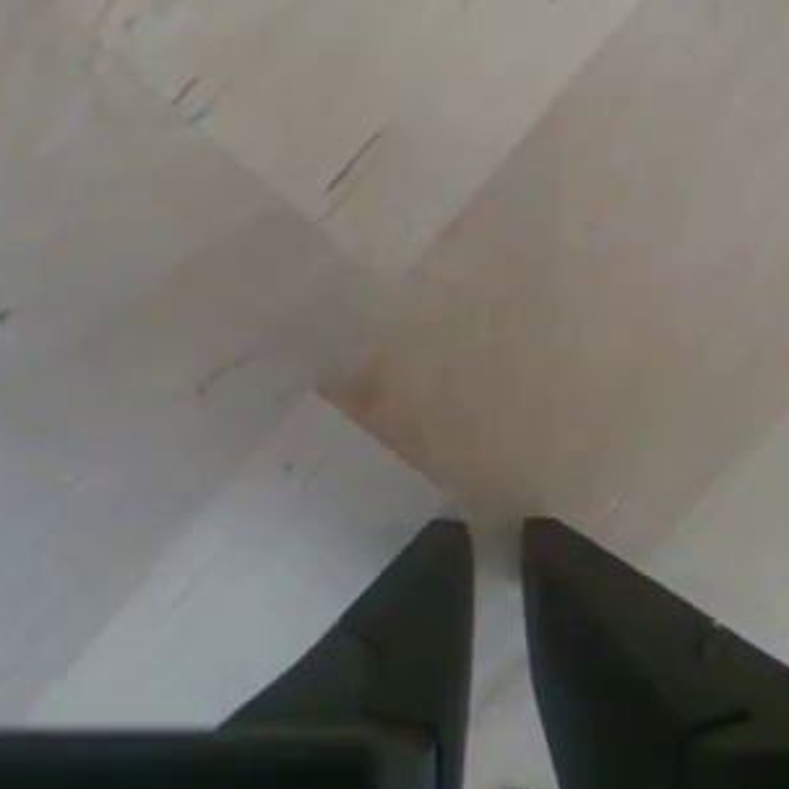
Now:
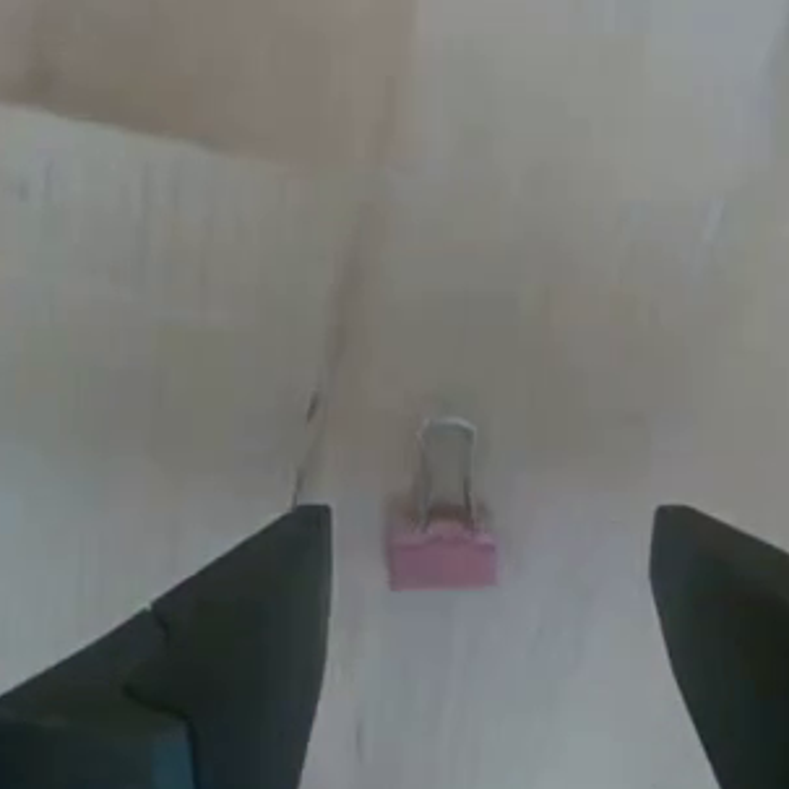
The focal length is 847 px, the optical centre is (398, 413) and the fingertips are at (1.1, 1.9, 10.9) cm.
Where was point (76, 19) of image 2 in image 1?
[426, 362]
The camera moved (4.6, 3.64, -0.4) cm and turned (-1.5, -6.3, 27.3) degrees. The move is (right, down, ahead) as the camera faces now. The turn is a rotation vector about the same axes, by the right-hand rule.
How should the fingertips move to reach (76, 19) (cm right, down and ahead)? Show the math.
Same point in image 1: (426, 362)
Lens distortion: small
Without the rotation = (426, 362) rotated by (1.5, 6.3, -27.3) degrees = (484, 311)
Disparity in x = 484 - 76 = 408 px
Pixels from centre = 484 - 398 = 86 px
Depth = (focal length * move right - pixels from centre * move ahead) / disparity = (847 * 4.6 - 86 * (-0.4)) / 408 = (3896.2 - (-34.4)) / 408 = 3930.6 / 408 = 9.6 cm
Right of the camera = (x - centre x) * depth / focal length = (76 - 398) * 9.6 / 847 = -3.6 cm
Down from the camera = (y - centre y) * depth / focal length = (19 - 413) * 9.6 / 847 = -4.5 cm
Offset = (right, down, depth) - fingertips = (-3.6, -4.5, 9.6) - (1.1, 1.9, 10.9) = (-4.7, -6.4, -1.3) cm
Is that point where the fingertips would close? no
